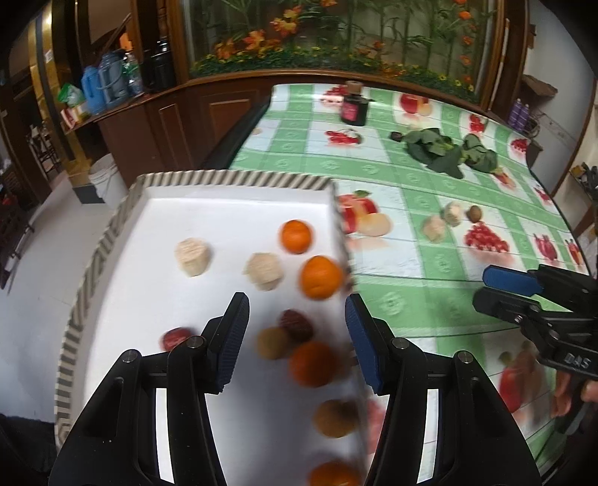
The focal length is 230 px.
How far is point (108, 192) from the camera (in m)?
1.246
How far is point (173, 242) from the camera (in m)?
0.208
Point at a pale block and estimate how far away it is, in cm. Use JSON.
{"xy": [263, 271], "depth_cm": 18.1}
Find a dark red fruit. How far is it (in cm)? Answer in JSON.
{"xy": [297, 325], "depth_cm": 15.8}
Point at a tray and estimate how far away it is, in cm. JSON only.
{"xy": [232, 178], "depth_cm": 23.2}
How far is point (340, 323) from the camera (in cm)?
17.2
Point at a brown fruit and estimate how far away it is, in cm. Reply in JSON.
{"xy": [334, 418], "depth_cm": 11.2}
